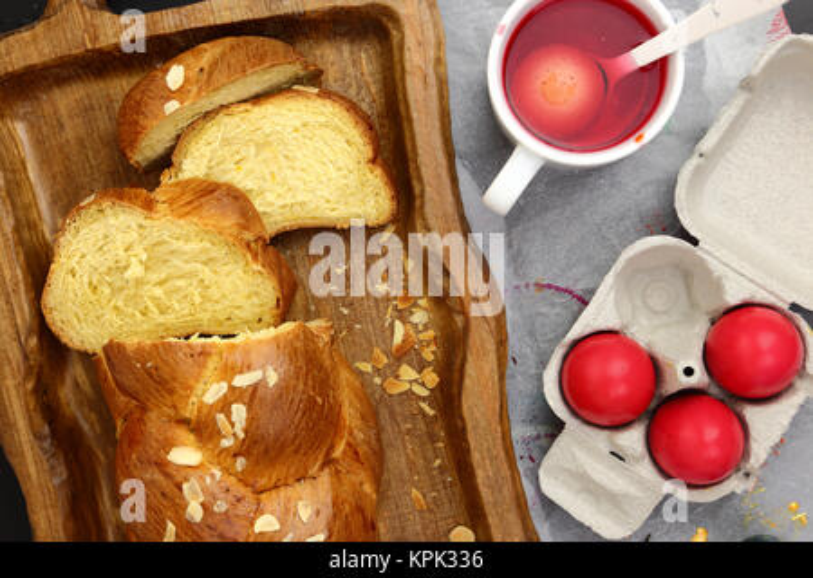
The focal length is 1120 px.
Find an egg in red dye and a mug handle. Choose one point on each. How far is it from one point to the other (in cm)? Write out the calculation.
Egg in red dye: at (754, 353), depth ≈ 50.7 cm
Mug handle: at (512, 179), depth ≈ 48.6 cm
Difference across the image ≈ 13.5 cm
Depth difference = 50.7 - 48.6 = 2.1 cm
Distance = sqrt(difference across the image^2 + depth difference^2) = sqrt(13.5^2 + 2.1^2) = 13.7 cm
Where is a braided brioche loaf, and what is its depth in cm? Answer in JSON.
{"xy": [244, 438], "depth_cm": 48.2}
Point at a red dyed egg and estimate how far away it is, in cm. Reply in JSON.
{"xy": [696, 439], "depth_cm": 50.7}
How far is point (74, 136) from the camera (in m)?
0.528
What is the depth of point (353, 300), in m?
0.539
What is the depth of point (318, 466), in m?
0.495
